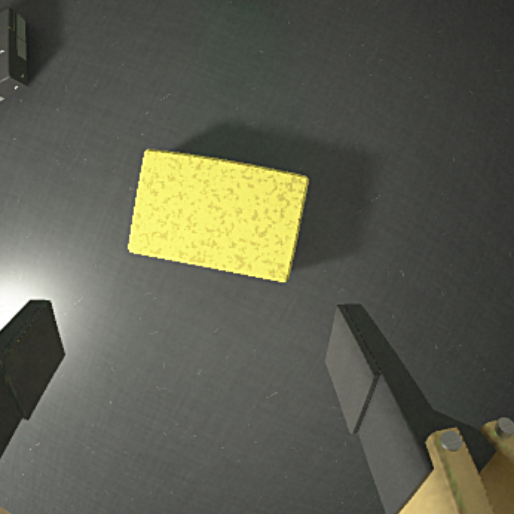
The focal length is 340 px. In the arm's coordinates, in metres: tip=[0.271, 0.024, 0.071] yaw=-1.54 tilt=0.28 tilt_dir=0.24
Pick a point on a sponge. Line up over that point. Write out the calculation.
Sponge: pixel (217, 214)
Spot straight below the gripper: (223, 264)
Offset right in the image ≈ -0.003 m
Offset up in the image ≈ 0.037 m
Image right, in the arm's axes = (cos(yaw), sin(yaw)) = (cos(-1.54), sin(-1.54)) = (0.031, -1.000)
Image up, in the arm's axes = (-sin(yaw), cos(yaw)) = (1.000, 0.031)
Move = offset right × image right + offset up × image up = -0.003 × (0.031, -1.000) + 0.037 × (1.000, 0.031) = (0.037, 0.004) m
Goal = tip + move = (0.271, 0.024) + (0.037, 0.004) = (0.308, 0.028) m
Distance to move = √(0.037² + 0.004²) = 0.037 m
Lined up already (within 0.02 m)? 0.037 ≥ 0.02, so no
